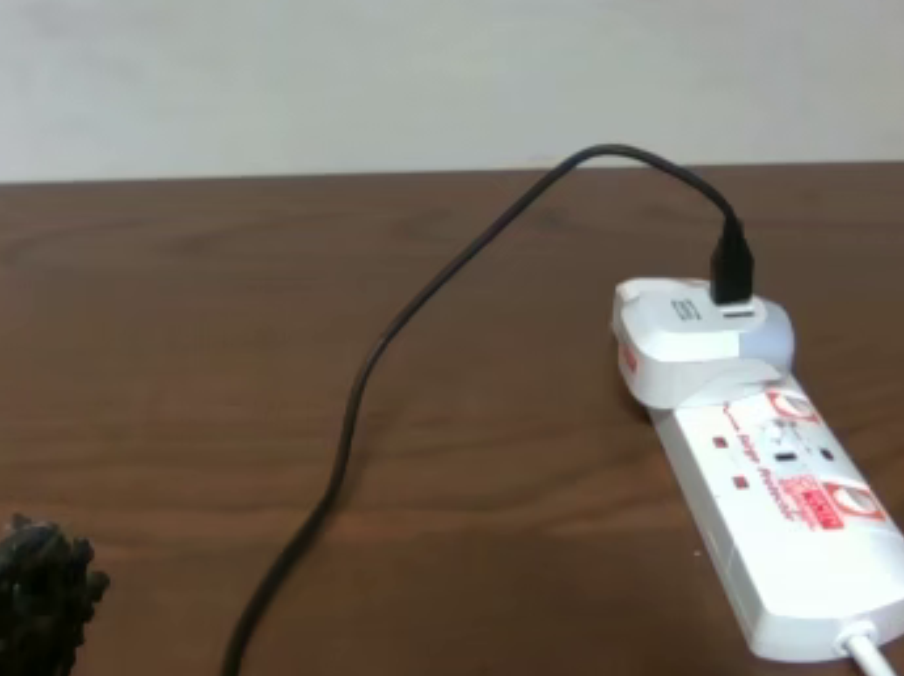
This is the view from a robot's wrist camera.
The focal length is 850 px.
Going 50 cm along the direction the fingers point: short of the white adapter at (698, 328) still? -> nope
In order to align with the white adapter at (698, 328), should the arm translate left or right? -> right
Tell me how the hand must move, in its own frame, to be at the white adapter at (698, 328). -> right 8.5 cm, down 8.8 cm, forward 23.7 cm
